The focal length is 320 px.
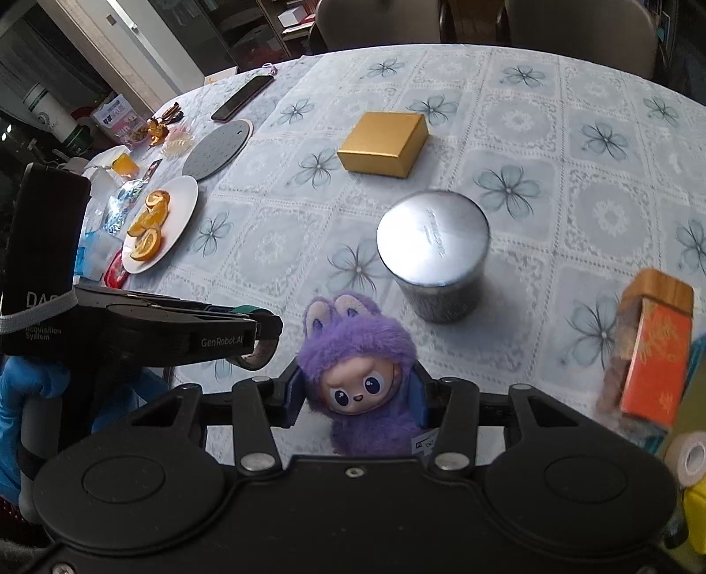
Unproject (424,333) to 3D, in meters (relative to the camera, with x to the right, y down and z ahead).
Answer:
(0.061, 0.039, 0.288)

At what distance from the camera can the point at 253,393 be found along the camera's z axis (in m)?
0.087

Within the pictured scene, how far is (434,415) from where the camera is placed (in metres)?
0.096

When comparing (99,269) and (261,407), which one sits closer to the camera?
(261,407)

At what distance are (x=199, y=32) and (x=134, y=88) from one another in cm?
61.2

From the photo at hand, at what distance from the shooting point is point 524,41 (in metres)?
0.689

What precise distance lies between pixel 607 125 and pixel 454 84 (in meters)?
0.240

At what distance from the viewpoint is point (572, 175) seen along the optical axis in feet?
0.983

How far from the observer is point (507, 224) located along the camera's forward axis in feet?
0.997

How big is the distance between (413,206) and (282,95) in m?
0.504

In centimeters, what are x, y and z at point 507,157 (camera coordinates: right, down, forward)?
(17.8, -15.4, 33.7)

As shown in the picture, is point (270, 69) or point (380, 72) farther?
point (270, 69)

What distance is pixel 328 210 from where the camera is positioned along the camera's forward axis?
0.386 m

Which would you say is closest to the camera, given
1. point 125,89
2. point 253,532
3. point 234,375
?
point 253,532

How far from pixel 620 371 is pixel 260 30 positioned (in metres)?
2.871

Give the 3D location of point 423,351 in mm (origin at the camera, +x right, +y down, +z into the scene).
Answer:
(60, 55, 282)

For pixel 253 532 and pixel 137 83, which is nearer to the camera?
pixel 253 532

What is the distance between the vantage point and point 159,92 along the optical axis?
5.595ft

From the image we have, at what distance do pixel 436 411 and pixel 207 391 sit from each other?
0.319 meters

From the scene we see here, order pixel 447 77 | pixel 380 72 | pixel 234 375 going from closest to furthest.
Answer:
pixel 234 375 < pixel 447 77 < pixel 380 72

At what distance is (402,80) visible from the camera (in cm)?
46.6

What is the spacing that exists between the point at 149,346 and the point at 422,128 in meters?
0.374

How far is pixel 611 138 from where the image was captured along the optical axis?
298mm
